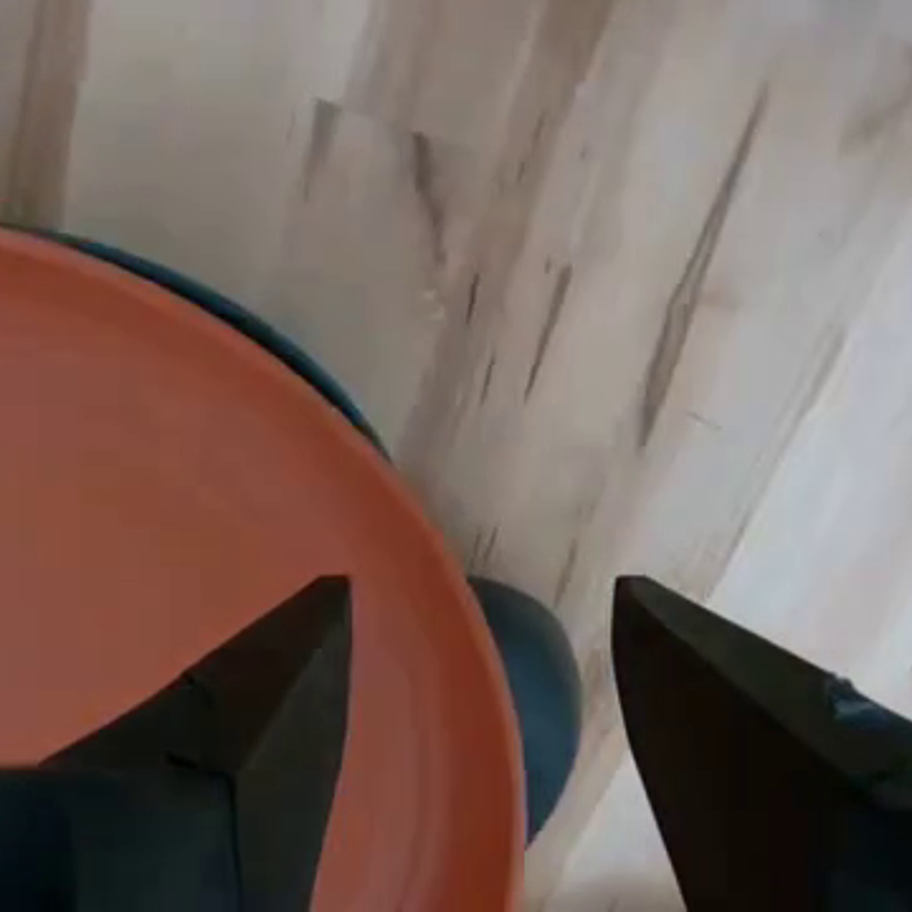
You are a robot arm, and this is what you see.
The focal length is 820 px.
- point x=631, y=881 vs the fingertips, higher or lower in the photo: lower
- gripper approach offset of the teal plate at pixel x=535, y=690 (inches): 3.0
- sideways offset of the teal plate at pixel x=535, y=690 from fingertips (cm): 2.2 right
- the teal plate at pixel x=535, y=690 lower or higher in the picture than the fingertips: lower
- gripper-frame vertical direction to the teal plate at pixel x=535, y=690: down
